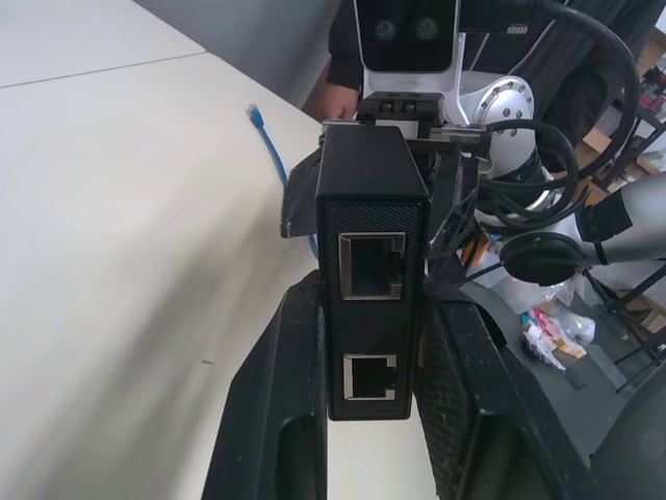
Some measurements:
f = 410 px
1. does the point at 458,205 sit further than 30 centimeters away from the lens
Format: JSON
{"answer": false}
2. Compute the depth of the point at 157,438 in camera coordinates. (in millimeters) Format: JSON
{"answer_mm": 176}
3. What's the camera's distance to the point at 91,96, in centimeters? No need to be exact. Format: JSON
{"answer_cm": 34}
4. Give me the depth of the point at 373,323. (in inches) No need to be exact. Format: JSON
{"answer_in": 3}
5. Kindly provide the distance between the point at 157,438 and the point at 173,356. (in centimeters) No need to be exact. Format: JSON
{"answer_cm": 4}
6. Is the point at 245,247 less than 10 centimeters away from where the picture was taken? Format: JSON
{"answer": false}
